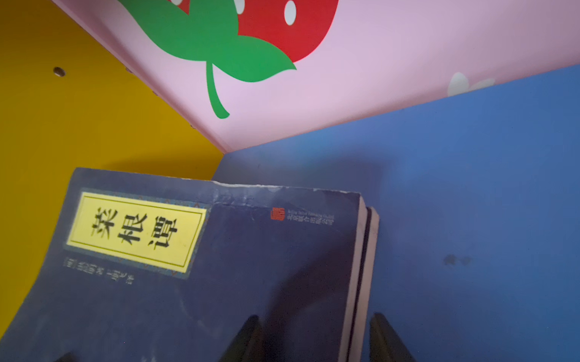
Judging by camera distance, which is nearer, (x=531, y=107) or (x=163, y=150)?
(x=531, y=107)

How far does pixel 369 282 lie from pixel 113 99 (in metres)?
0.222

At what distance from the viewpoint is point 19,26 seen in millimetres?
179

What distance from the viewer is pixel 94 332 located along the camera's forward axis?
128 mm

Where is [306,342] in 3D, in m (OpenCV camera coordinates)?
(0.006, 0.053, 0.089)

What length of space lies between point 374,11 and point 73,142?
0.770 feet

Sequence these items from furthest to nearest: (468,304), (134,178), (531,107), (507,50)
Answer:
(507,50), (134,178), (531,107), (468,304)

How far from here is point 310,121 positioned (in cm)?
26.4

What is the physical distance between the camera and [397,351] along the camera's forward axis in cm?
6.9

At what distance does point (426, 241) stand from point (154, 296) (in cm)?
12.4

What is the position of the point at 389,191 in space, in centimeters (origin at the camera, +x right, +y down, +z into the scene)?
(5.4, 0.5, 13.3)

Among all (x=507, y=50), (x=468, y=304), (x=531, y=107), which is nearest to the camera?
(x=468, y=304)

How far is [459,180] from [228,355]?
0.114 metres

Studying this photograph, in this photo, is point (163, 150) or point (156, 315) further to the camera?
point (163, 150)

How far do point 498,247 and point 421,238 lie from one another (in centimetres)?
2.8

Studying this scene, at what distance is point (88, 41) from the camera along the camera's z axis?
0.667ft

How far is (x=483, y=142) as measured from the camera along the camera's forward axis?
0.115 metres

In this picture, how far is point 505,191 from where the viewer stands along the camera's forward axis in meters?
0.098

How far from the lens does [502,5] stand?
0.185 m

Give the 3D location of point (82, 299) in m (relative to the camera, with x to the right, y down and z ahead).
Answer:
(-0.102, 0.056, 0.138)

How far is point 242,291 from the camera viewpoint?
105 millimetres

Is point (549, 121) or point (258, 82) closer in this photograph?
point (549, 121)
